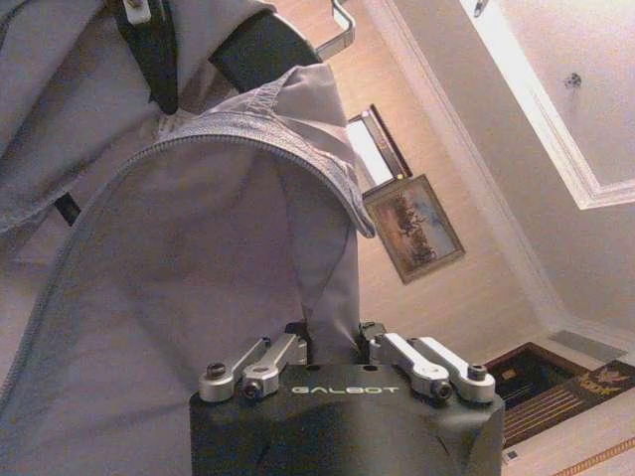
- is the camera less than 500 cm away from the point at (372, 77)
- Yes
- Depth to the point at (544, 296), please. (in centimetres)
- Roughly 353.1 cm
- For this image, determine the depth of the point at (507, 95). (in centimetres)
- Roughly 271.9 cm
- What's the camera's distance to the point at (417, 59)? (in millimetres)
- Roughly 3660 mm
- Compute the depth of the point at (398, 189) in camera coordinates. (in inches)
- Roughly 142.3 in
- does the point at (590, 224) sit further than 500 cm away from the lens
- No
